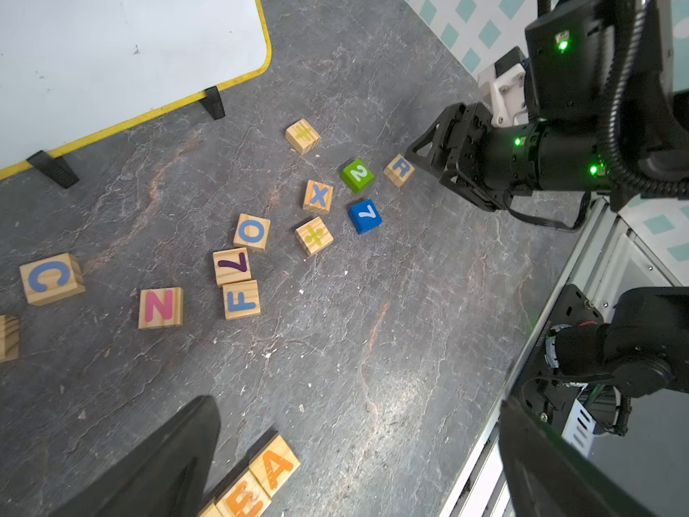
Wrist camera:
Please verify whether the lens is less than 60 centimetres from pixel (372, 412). yes
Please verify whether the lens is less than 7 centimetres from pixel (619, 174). no
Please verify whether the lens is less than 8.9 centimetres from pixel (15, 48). no
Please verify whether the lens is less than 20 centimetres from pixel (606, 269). no
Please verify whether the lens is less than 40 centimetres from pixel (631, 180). yes
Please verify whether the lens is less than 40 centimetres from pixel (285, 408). yes
